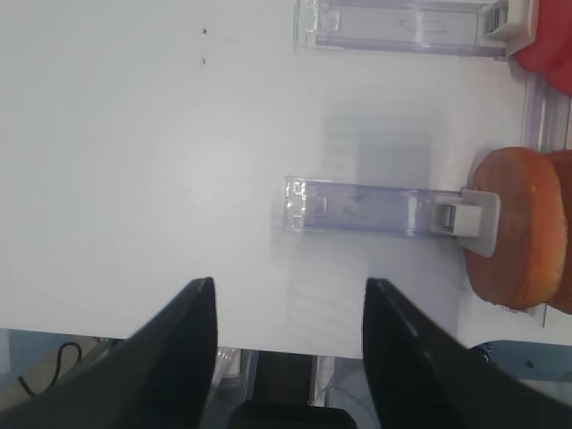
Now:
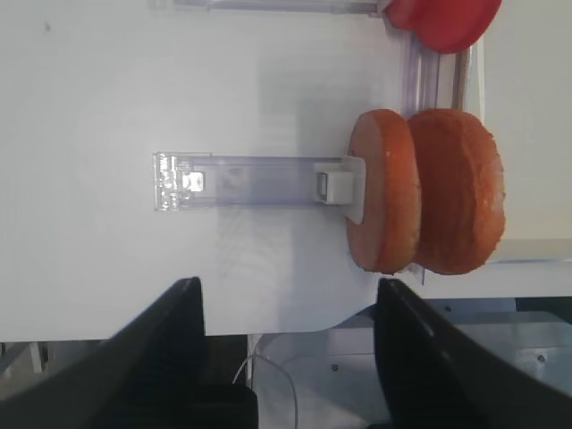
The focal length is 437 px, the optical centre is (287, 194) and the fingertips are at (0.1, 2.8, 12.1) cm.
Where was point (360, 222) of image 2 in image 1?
[490, 254]
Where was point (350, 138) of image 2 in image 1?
[472, 175]
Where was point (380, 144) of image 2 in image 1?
[523, 179]
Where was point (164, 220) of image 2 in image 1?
[288, 239]
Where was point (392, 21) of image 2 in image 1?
[523, 64]
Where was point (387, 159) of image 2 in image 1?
[532, 194]
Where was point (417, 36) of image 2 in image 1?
[545, 80]
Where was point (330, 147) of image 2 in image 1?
[448, 182]
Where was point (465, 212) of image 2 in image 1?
out of view
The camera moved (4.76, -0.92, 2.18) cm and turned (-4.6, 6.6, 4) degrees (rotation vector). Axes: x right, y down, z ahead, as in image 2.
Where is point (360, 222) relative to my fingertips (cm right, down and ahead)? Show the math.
Same point in image 1: (490, 254)
Lens distortion: small
Without the rotation = (490, 254) rotated by (4.6, -6.6, -4) degrees = (433, 205)
Shift in x = 433 − 360 = 73 px
Pixels from centre = 433 − 287 = 146 px
Depth = (focal length × move right − pixels from centre × move ahead) ÷ shift = (437 × 4.76 − 146 × 2.18) ÷ 73 = (2080.12 − 318.28) ÷ 73 = 1761.84 ÷ 73 = 24.1 cm
Right of the camera = (x − centre x) × depth ÷ focal length = (360 − 287) × 24.1 ÷ 437 = 4.0 cm
Down from the camera = (y − centre y) × depth ÷ focal length = (222 − 194) × 24.1 ÷ 437 = 1.5 cm
Offset = (right, down, depth) − fingertips = (4.0, 1.5, 24.1) − (0.1, 2.8, 12.1) = (3.9, -1.3, 12.0) cm
Between the fingers? no
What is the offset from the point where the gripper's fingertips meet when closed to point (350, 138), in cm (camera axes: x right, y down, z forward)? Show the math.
Same point in image 1: (472, 175)
Lens distortion: small
Without the rotation = (472, 175) rotated by (4.6, -6.6, -4) degrees = (413, 130)
Shift in x = 413 − 350 = 63 px
Pixels from centre = 413 − 287 = 126 px
Depth = (focal length × move right − pixels from centre × move ahead) ÷ shift = (437 × 4.76 − 126 × 2.18) ÷ 63 = (2080.12 − 274.68) ÷ 63 = 1805.44 ÷ 63 = 28.7 cm
Right of the camera = (x − centre x) × depth ÷ focal length = (350 − 287) × 28.7 ÷ 437 = 4.1 cm
Down from the camera = (y − centre y) × depth ÷ focal length = (138 − 194) × 28.7 ÷ 437 = -3.7 cm
Offset = (right, down, depth) − fingertips = (4.1, -3.7, 28.7) − (0.1, 2.8, 12.1) = (4.0, -6.5, 16.6) cm
Between the fingers? no
